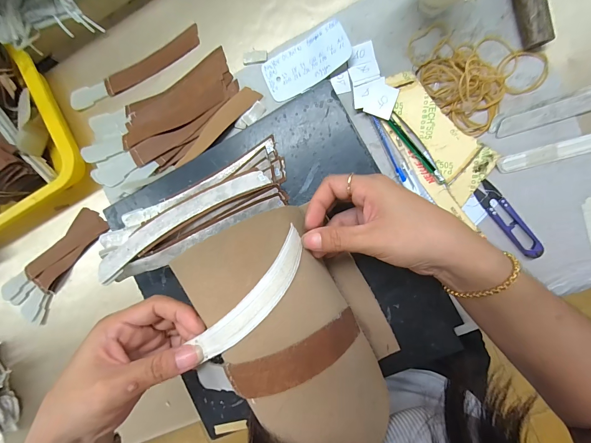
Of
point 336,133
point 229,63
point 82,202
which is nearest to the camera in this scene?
point 336,133

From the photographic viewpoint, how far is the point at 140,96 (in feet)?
1.227

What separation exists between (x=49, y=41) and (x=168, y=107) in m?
0.196

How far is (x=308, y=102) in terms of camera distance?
0.296 metres

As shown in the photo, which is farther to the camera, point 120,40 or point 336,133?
point 120,40

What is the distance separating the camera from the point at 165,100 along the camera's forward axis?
36.4 centimetres

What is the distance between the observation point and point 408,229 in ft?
0.635

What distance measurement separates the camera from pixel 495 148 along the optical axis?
30.9 cm

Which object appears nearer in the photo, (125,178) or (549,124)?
(549,124)

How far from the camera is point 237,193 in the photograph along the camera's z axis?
0.901 ft

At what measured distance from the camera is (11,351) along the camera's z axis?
17.11 inches

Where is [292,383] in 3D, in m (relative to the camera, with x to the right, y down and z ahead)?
(-0.002, 0.103, 0.181)

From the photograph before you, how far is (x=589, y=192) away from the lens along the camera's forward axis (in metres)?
0.294

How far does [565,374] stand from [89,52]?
2.012 ft

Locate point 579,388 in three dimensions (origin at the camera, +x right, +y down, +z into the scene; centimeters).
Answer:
(20.5, 12.0, 20.5)

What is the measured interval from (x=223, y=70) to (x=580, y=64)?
1.265 ft

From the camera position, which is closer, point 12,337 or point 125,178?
point 125,178

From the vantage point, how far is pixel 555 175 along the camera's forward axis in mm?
299

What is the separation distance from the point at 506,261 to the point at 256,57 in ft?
1.093

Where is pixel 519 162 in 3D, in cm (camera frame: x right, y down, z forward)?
(23.8, -6.2, 30.3)

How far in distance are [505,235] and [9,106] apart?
62.7cm

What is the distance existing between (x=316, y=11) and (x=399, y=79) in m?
0.125

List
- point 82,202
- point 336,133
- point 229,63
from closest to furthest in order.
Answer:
1. point 336,133
2. point 229,63
3. point 82,202
